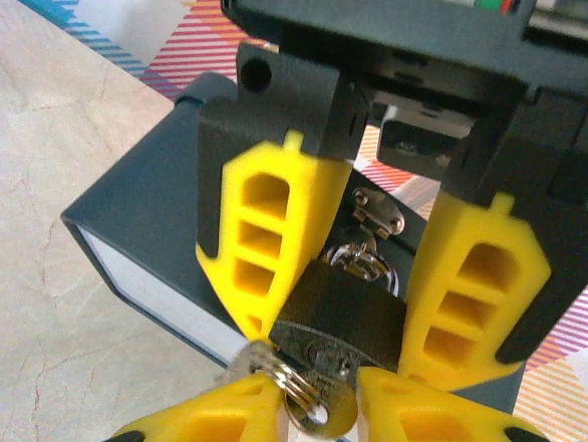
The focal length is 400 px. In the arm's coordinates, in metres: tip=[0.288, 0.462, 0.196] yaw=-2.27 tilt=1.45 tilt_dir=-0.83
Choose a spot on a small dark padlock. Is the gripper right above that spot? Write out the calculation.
Small dark padlock: at (346, 309)
Spot straight below the gripper: (322, 389)
Offset right in the picture: about -0.006 m (as if seen from straight overhead; perspective puts the point's pixel right of the landing spot)
Offset up in the picture: about 0.013 m
Picture right, in the arm's axes = (cos(yaw), sin(yaw)) = (cos(-2.27), sin(-2.27)) = (-0.644, -0.765)
Picture up, in the arm's axes = (-sin(yaw), cos(yaw)) = (0.765, -0.644)
Move = offset right * picture right + offset up * picture up = -0.006 * (-0.644, -0.765) + 0.013 * (0.765, -0.644) = (0.014, -0.004) m
Target = tip + move = (0.288, 0.462) + (0.014, -0.004) = (0.302, 0.458) m
Length of the move = sqrt(0.014^2 + (-0.004)^2) = 0.015 m
Lined up (within 0.02 m)? 0.015 < 0.02, so yes
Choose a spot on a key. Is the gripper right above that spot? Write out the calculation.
Key: at (330, 408)
Spot straight below the gripper: (322, 389)
Offset right in the picture: about 0.003 m
Offset up in the picture: about -0.004 m
Picture right, in the arm's axes = (cos(yaw), sin(yaw)) = (cos(-2.27), sin(-2.27)) = (-0.644, -0.765)
Picture up, in the arm's axes = (-sin(yaw), cos(yaw)) = (0.765, -0.644)
Move = offset right * picture right + offset up * picture up = 0.003 * (-0.644, -0.765) + (-0.004) * (0.765, -0.644) = (-0.005, 0.000) m
Target = tip + move = (0.288, 0.462) + (-0.005, 0.000) = (0.283, 0.462) m
Length of the move = sqrt((-0.005)^2 + 0.000^2) = 0.005 m
Lined up (within 0.02 m)? 0.005 < 0.02, so yes
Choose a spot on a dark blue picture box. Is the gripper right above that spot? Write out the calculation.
Dark blue picture box: at (130, 234)
Spot straight below the gripper: (322, 389)
Offset right in the picture: about -0.050 m
Offset up in the picture: about 0.044 m
Picture right, in the arm's axes = (cos(yaw), sin(yaw)) = (cos(-2.27), sin(-2.27)) = (-0.644, -0.765)
Picture up, in the arm's axes = (-sin(yaw), cos(yaw)) = (0.765, -0.644)
Move = offset right * picture right + offset up * picture up = -0.050 * (-0.644, -0.765) + 0.044 * (0.765, -0.644) = (0.066, 0.010) m
Target = tip + move = (0.288, 0.462) + (0.066, 0.010) = (0.354, 0.472) m
Length of the move = sqrt(0.066^2 + 0.010^2) = 0.067 m
Lined up (within 0.02 m)? 0.067 >= 0.02, so no
